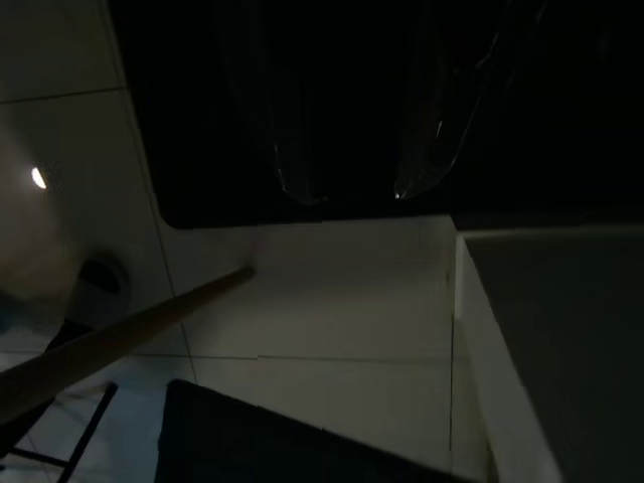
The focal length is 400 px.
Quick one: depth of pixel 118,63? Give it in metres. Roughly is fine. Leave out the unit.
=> 0.67
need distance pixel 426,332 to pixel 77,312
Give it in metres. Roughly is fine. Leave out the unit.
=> 0.69
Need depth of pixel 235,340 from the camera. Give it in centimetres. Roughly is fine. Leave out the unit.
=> 84
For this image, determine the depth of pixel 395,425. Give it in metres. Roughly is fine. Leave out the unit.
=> 0.84
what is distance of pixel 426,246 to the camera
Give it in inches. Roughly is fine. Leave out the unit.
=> 26
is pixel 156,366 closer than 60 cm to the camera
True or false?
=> False.
